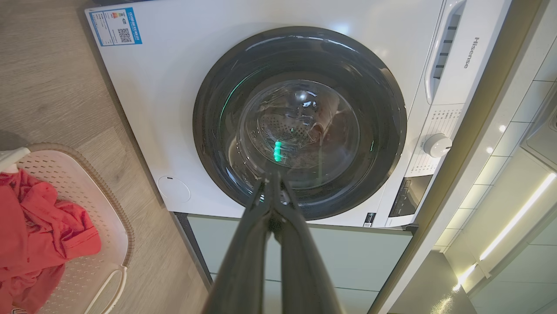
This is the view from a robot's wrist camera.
how far away is the blue label at (116, 25) from the camera in this shot
Answer: The distance between the lens and the blue label at (116, 25) is 436 mm.
how far away is the laundry basket at (114, 218) from the camera in this shot
Answer: The distance between the lens and the laundry basket at (114, 218) is 411 mm.
how far away is the washing machine at (174, 87) from the camera in this shot
Answer: The distance between the lens and the washing machine at (174, 87) is 490 mm.
how far away is the white knob at (436, 145) from the camera in this shot
Answer: The distance between the lens and the white knob at (436, 145) is 462 mm.
